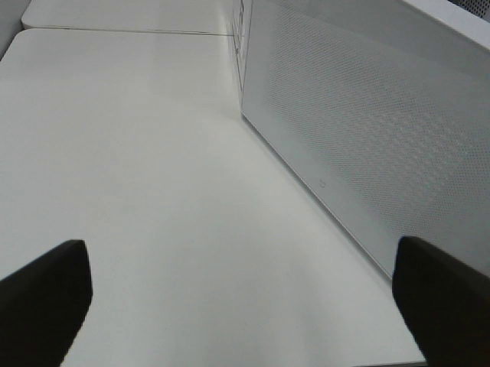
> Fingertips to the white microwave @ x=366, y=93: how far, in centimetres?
24 cm
